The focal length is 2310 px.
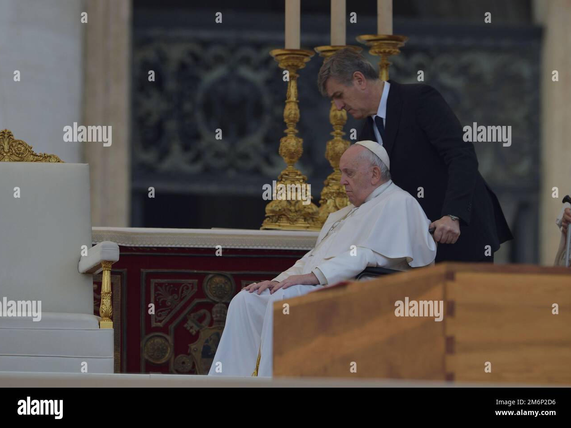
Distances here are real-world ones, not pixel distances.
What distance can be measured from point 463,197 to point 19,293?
2.22m

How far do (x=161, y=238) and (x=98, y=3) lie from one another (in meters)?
8.71

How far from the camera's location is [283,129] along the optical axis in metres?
22.7

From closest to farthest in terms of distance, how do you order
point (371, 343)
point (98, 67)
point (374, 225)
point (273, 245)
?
point (371, 343)
point (374, 225)
point (273, 245)
point (98, 67)

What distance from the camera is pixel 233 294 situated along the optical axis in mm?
12313

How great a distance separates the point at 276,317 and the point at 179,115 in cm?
1563

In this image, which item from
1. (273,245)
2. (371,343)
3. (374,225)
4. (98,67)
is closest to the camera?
(371,343)

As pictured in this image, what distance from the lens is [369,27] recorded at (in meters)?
22.8

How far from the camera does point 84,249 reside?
10711 millimetres

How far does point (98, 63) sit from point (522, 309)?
15.2m

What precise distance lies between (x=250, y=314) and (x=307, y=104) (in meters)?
13.2

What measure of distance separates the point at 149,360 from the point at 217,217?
41.6ft

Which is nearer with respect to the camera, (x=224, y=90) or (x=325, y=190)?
(x=325, y=190)

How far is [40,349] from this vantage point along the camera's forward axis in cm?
953

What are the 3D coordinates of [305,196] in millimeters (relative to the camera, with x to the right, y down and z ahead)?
(112, -97, 12836)

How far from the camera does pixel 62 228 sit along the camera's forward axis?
10743mm

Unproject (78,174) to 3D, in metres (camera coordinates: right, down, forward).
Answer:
(-0.98, -0.19, 10.95)

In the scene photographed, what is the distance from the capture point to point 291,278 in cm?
962

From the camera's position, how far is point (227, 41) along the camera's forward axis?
74.9 ft

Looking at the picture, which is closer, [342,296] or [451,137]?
[342,296]

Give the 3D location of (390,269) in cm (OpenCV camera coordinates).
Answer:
(41, 22, 910)

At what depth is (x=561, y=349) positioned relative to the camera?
5590mm

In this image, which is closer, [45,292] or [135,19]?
[45,292]
